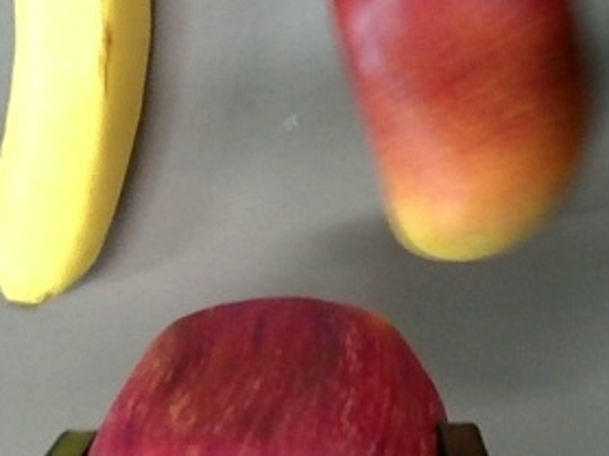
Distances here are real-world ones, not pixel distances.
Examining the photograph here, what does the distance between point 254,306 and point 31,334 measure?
0.173 m

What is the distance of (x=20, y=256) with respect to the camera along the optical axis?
271 millimetres

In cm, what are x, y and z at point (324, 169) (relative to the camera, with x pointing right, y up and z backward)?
(0.6, 2.0, -27.5)

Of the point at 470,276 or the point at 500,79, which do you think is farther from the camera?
the point at 470,276

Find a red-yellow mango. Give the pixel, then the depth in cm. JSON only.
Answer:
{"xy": [459, 29], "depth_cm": 19.5}

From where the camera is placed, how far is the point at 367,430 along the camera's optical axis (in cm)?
14.4

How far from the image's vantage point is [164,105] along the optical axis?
0.276m

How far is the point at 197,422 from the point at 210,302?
0.160 meters

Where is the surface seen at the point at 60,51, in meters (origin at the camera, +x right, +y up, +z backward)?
(-0.070, 0.051, -0.239)

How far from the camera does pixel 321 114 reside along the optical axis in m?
0.268

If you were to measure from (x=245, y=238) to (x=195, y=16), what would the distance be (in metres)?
0.077

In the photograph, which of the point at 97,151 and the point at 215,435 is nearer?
the point at 215,435

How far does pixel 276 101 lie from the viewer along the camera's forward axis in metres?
0.269

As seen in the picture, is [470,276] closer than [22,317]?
Yes

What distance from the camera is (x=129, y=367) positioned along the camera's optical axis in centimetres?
31.9

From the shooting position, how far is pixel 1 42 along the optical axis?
0.914 ft

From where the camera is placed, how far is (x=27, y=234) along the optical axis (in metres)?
0.266

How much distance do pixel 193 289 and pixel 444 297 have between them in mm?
87
